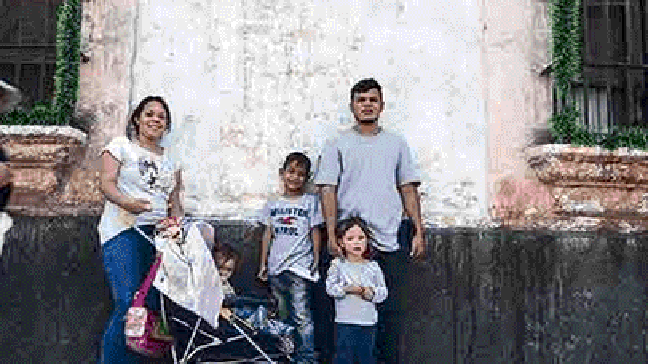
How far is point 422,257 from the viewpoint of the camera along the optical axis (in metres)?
4.98

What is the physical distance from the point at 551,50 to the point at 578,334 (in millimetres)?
1818

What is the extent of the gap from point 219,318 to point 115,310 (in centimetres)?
63

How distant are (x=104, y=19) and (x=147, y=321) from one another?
81.7 inches

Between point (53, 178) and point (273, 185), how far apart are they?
4.53ft

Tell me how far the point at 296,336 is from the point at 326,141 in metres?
1.27

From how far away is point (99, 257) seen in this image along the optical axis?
190 inches

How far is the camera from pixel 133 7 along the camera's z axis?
16.6ft

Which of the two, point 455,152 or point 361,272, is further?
point 455,152

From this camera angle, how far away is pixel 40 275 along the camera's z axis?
478 cm

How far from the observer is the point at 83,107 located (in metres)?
4.99

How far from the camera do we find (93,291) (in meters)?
4.79

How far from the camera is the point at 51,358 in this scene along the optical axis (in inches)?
185

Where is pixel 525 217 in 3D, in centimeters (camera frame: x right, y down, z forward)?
(128, 23, 523)

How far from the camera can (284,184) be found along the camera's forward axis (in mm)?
4816

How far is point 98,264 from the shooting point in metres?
4.81

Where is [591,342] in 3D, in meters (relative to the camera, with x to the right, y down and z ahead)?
(1.63, 0.98, 5.06)

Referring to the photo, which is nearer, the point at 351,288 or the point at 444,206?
the point at 351,288

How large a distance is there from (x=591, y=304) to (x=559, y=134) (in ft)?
3.50

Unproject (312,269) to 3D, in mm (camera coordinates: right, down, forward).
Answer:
(-72, 499, 4603)
